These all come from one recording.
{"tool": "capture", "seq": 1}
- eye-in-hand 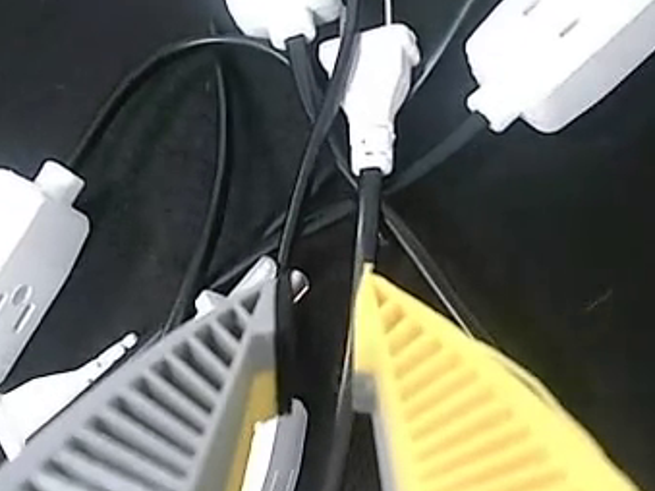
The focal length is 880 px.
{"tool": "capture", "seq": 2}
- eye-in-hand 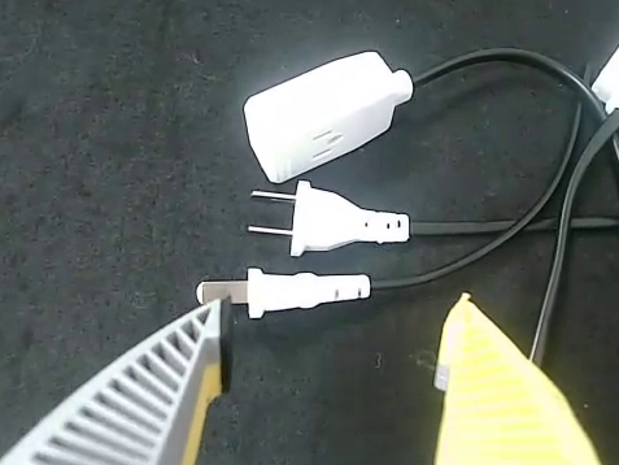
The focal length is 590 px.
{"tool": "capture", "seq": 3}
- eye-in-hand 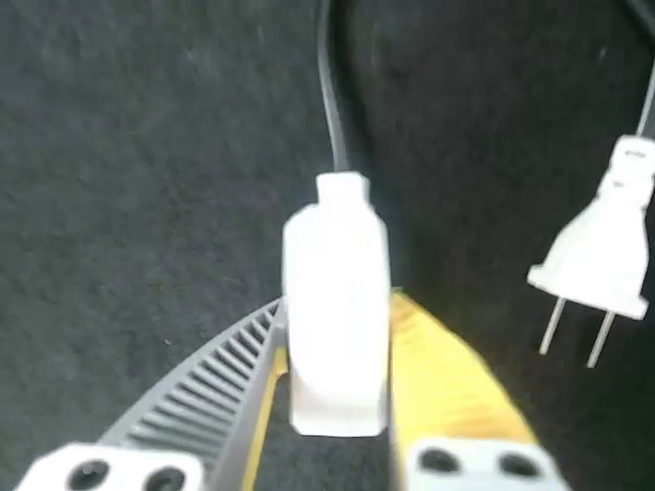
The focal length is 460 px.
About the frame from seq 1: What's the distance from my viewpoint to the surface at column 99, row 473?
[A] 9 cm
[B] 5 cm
[A] 9 cm
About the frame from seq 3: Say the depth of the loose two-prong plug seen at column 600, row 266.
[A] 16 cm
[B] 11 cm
[B] 11 cm
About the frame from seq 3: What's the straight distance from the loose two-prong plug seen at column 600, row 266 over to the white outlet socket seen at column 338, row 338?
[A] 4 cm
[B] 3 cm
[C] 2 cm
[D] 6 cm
[D] 6 cm
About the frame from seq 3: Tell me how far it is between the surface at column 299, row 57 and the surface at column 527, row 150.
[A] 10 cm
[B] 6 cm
[B] 6 cm
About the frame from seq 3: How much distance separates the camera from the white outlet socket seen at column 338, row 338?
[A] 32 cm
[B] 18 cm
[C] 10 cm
[C] 10 cm
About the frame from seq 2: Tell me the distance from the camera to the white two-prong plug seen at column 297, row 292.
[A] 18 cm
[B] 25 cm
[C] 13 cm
[A] 18 cm
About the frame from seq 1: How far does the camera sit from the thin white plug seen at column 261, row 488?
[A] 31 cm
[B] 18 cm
[B] 18 cm
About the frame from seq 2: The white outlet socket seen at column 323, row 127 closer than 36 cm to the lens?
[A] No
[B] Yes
[B] Yes
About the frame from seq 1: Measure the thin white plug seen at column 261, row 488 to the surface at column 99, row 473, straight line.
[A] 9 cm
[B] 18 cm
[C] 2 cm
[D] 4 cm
[A] 9 cm
